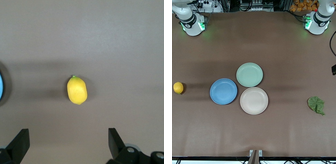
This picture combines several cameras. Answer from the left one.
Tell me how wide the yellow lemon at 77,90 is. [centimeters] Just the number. 6.0
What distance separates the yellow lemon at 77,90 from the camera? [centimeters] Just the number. 40.0
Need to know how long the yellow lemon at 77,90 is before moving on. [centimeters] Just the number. 9.3
